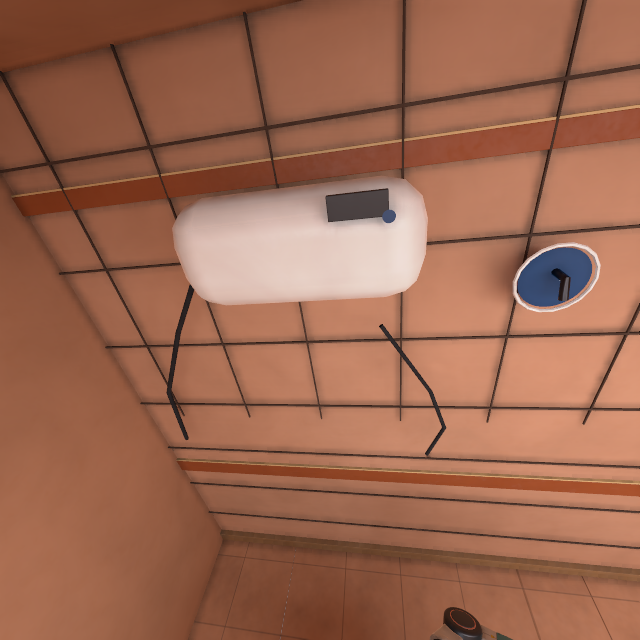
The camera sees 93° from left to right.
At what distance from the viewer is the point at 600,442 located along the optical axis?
47.89 inches

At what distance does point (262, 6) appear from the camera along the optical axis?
25.60 inches

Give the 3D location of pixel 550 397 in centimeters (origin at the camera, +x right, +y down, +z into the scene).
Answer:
(85.9, 28.9, 113.0)

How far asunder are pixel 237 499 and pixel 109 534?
29.20 inches

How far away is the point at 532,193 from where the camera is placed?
0.79 metres

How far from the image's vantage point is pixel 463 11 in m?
0.63

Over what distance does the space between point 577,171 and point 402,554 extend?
218.1 centimetres

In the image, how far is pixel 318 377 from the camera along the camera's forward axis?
4.052ft

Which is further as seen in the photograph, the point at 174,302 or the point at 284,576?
the point at 284,576

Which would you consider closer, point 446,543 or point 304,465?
point 304,465

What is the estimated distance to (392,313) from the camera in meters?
1.03

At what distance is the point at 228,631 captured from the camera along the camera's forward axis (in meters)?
1.75

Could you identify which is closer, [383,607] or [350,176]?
[350,176]

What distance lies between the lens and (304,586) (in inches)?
73.85

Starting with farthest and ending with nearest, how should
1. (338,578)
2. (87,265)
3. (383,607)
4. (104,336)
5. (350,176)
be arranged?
(338,578)
(383,607)
(104,336)
(87,265)
(350,176)

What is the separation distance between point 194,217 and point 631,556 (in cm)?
263.6

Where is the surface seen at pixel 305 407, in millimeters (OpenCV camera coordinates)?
(-64, 387, 1343)

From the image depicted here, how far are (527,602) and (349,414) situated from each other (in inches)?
62.45

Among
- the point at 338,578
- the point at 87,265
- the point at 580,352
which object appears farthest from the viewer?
the point at 338,578

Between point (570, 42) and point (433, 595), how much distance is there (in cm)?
245.8

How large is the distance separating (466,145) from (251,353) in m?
0.97

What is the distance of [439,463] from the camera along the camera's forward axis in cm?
142.5

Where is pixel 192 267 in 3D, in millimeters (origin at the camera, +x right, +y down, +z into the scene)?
(-306, -126, 727)
